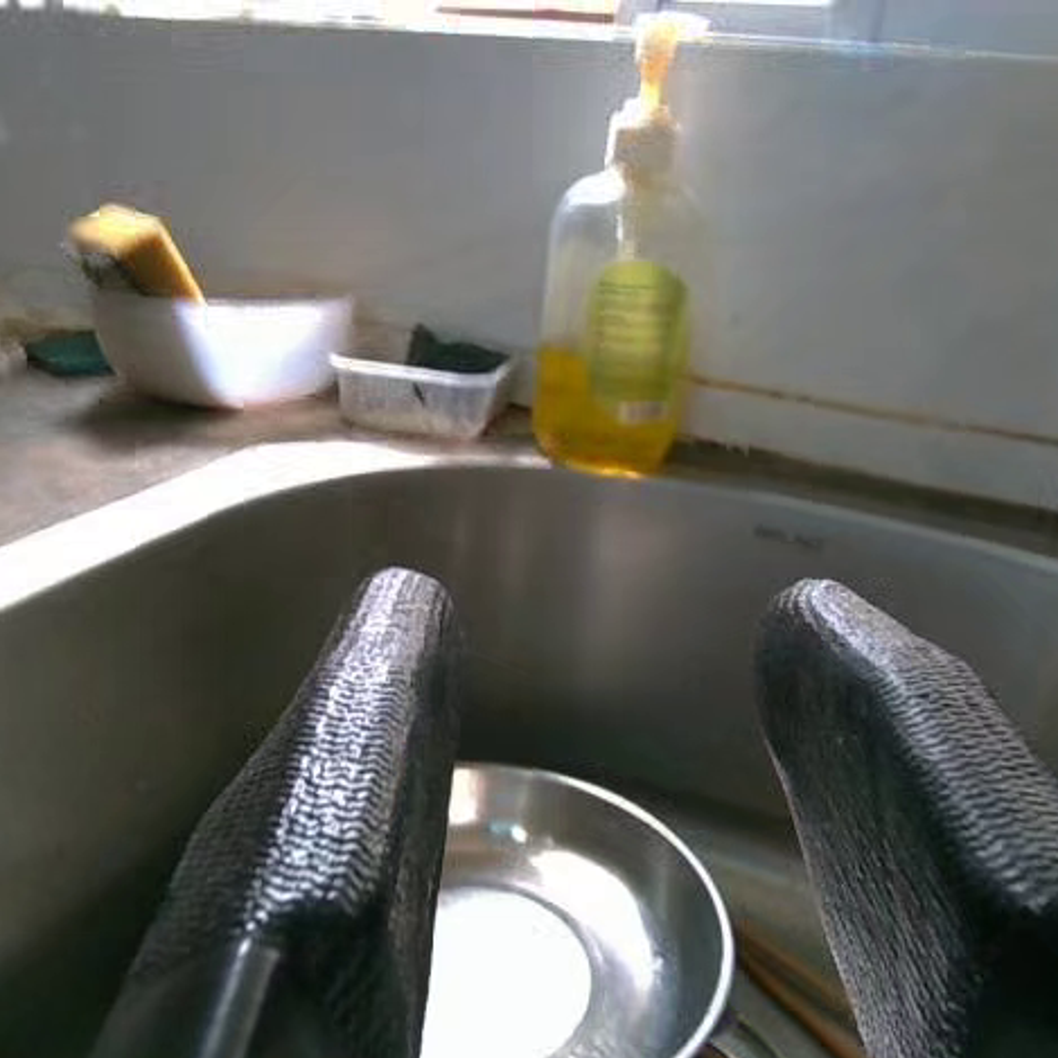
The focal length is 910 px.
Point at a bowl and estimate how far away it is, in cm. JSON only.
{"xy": [228, 355], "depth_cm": 42.5}
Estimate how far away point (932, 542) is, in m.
0.390
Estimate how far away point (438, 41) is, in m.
0.451
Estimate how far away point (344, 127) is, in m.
0.485
